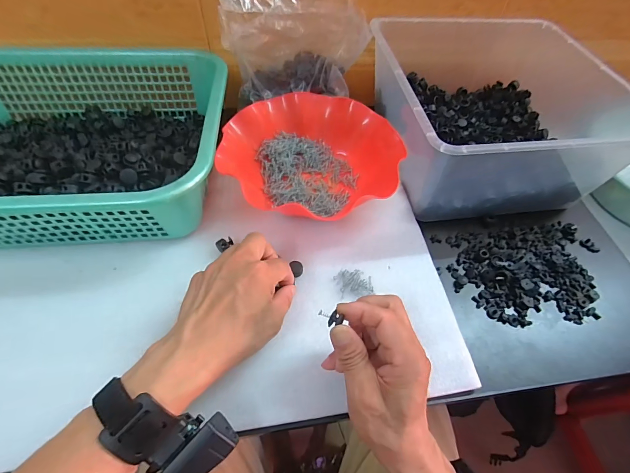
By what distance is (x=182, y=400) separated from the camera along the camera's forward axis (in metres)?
0.239

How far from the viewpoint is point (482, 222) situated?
44.9cm

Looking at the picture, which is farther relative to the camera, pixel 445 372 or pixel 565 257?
pixel 565 257

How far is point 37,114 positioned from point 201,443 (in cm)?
55.3

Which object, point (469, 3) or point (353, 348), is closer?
point (353, 348)

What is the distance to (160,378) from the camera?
23.8 centimetres

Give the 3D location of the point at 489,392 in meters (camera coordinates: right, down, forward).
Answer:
(0.178, 0.159, 0.320)

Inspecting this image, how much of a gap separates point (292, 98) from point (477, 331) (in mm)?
394

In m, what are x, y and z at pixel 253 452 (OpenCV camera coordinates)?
(-0.078, 0.278, 0.424)

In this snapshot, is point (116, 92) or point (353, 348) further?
point (116, 92)

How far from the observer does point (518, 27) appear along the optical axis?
517mm

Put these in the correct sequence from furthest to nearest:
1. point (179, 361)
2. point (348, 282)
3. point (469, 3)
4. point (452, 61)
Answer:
1. point (452, 61)
2. point (469, 3)
3. point (348, 282)
4. point (179, 361)

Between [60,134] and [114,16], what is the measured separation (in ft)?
0.584

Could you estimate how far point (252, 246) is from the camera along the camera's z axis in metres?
0.320

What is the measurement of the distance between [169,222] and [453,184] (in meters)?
0.324

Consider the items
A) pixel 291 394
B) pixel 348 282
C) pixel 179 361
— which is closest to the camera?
pixel 179 361

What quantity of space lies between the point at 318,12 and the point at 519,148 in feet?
1.132

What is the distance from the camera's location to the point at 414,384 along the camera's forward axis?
233 mm

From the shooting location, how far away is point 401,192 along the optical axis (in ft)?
1.489

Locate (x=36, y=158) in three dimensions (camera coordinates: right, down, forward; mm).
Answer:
(-322, -89, 413)

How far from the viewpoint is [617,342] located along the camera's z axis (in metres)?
0.344

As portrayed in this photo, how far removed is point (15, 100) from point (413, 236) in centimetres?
60.6

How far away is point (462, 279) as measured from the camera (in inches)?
15.18
